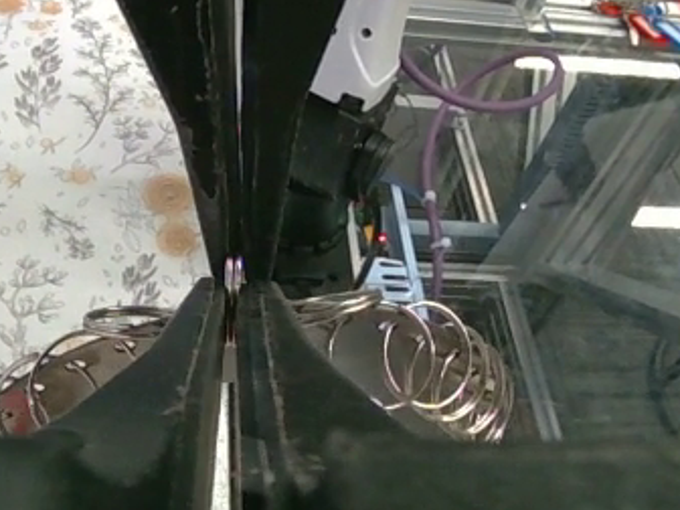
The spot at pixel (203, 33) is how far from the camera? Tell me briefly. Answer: Looks like 0.105 m.
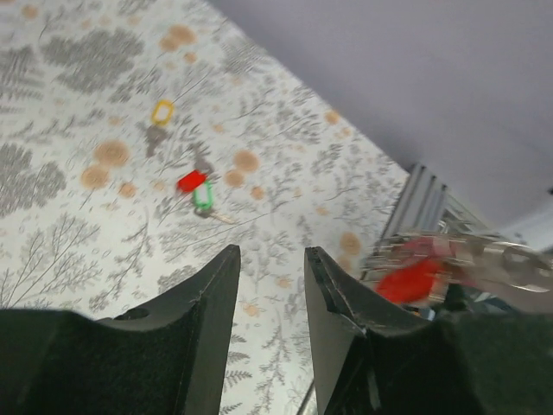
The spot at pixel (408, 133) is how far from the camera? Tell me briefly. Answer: Looks like 0.662 m.
